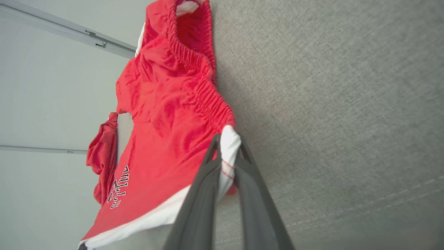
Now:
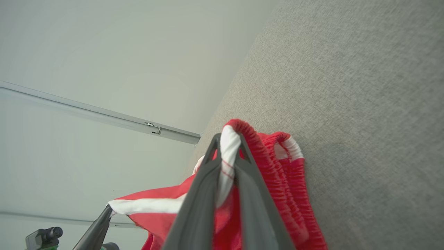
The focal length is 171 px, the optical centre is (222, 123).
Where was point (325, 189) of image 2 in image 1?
[223, 15]
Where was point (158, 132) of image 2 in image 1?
[103, 45]
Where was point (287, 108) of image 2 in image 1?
out of view
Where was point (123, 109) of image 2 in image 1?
[56, 11]
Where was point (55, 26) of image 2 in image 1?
out of view
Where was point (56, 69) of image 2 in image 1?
out of view
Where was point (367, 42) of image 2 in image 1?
out of view
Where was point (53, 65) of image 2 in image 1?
out of view
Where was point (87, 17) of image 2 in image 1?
out of view
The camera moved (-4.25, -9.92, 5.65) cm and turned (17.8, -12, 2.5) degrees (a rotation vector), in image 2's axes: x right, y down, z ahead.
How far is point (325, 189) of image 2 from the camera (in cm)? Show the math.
In image 1: (223, 15)
Lens distortion: small
Corrected for the turn = (223, 15) rotated by (-17.8, 12, -2.5) degrees = (254, 77)
Disparity in y = 77 - 189 = -112 px
Pixels from centre = 77 - 123 = -46 px
Depth = (focal length * move down - pixels from centre * move ahead) / disparity = (171 * (-9.92) - (-46) * 5.65) / (-112) = (-1696.32 - (-259.9)) / (-112) = -1436.42 / (-112) = 12.8 cm
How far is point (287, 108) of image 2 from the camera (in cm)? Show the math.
In image 1: out of view, so can't triangulate
Estimated depth: about 18.0 cm
